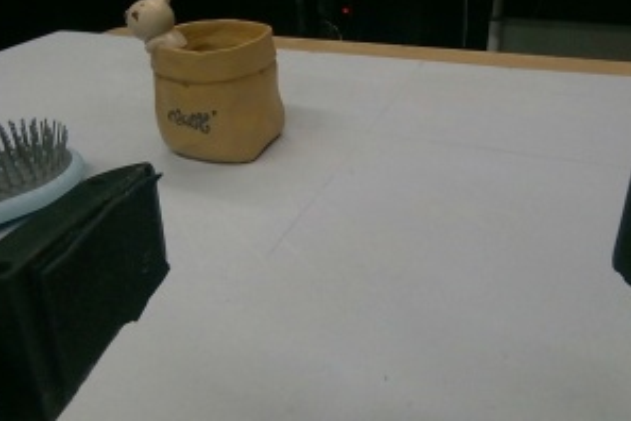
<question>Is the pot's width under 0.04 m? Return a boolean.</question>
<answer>false</answer>
